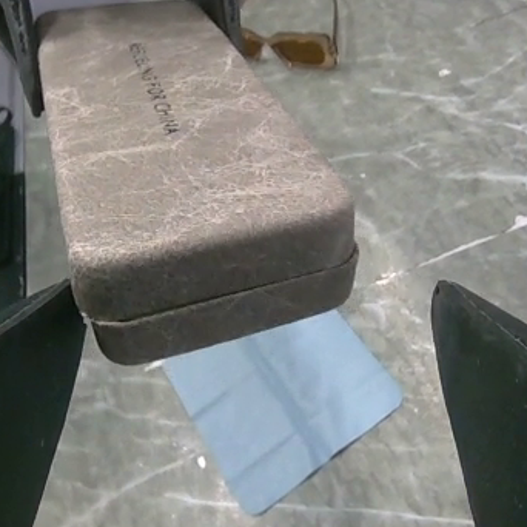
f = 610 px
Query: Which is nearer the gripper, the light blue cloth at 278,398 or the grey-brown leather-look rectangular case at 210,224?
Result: grey-brown leather-look rectangular case
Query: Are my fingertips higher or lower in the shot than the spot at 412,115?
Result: lower
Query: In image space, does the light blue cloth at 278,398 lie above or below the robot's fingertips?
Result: below
